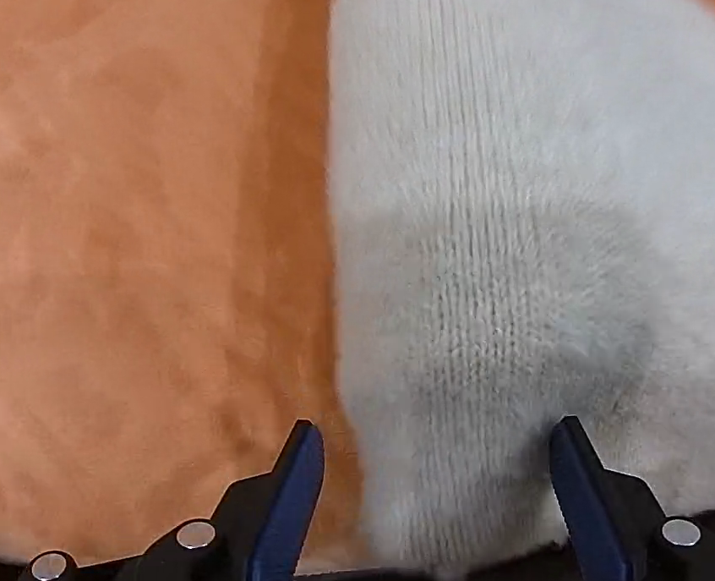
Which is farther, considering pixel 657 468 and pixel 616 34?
pixel 616 34

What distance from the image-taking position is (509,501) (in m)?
0.12

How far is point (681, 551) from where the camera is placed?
0.202 ft

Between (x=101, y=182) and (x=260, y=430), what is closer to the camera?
(x=260, y=430)

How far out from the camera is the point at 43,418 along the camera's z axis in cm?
16.0

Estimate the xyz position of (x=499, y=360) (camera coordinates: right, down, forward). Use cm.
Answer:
(3.5, 1.7, 12.6)

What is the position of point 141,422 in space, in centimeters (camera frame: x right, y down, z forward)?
(-7.4, 4.3, 16.3)

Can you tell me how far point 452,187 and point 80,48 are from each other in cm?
22.1

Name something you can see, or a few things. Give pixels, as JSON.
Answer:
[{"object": "small white knitted garment", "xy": [566, 207]}]

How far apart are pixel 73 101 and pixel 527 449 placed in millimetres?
242

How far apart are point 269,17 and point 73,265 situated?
0.509 ft

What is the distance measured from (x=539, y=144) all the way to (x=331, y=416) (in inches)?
4.20

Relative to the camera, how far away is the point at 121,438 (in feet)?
0.53

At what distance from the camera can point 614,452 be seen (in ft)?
0.44

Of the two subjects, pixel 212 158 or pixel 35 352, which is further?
pixel 212 158

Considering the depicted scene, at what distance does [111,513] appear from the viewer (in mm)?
150

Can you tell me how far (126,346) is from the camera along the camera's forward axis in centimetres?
17.2

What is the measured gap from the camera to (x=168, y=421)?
16.4 centimetres
